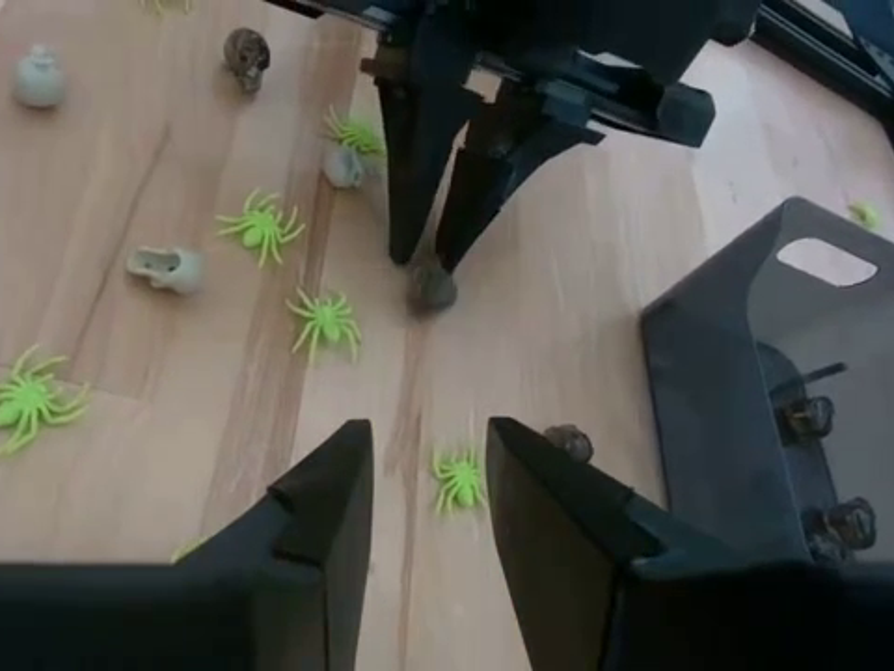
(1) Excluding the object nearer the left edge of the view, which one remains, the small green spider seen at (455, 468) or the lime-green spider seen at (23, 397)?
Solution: the small green spider
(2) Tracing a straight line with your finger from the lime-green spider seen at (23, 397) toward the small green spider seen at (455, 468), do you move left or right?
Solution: right
